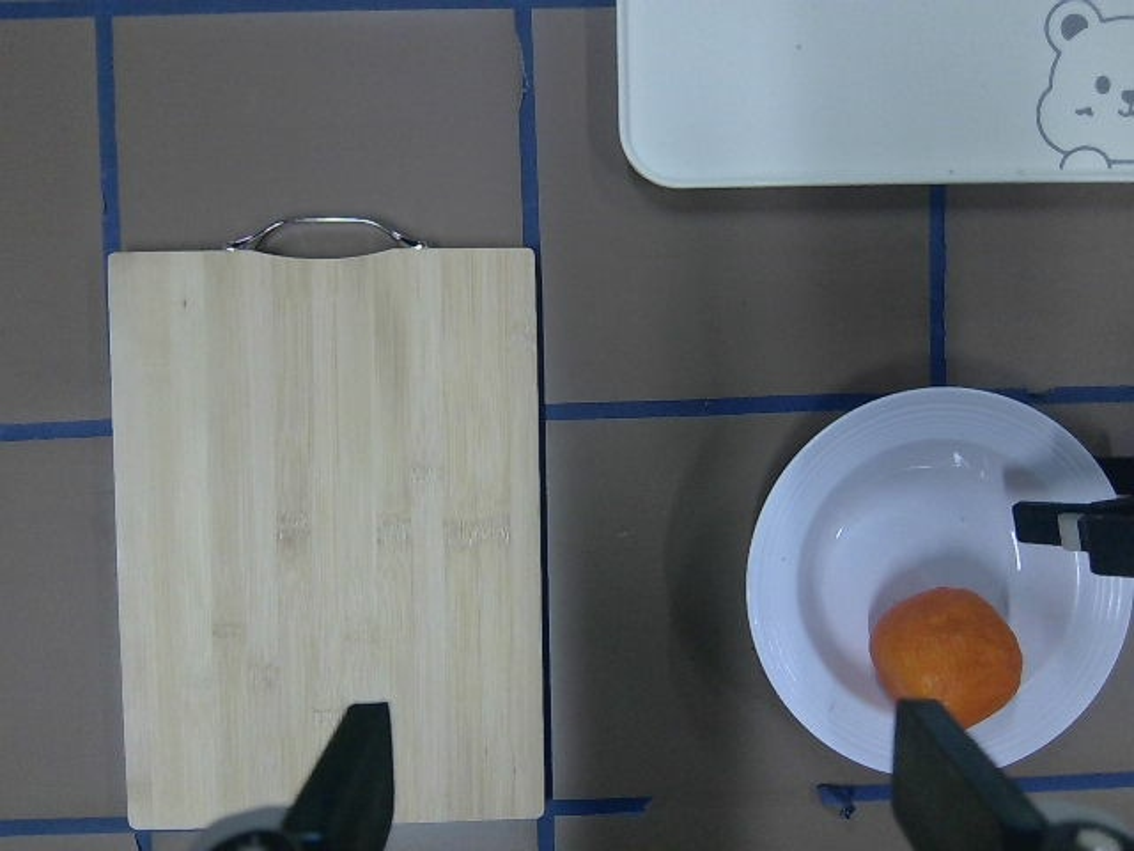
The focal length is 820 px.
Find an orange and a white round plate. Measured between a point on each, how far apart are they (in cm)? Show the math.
Orange: pixel (943, 646), depth ≈ 43.1 cm
White round plate: pixel (892, 506), depth ≈ 48.7 cm
Gap across the image ≈ 6.9 cm
Depth gap = 48.7 - 43.1 = 5.6 cm
Distance = √(gap across the image² + depth gap²) = √(6.9² + 5.6²) = 8.9 cm
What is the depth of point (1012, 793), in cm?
11.4
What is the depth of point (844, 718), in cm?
46.9
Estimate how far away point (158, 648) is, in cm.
47.0
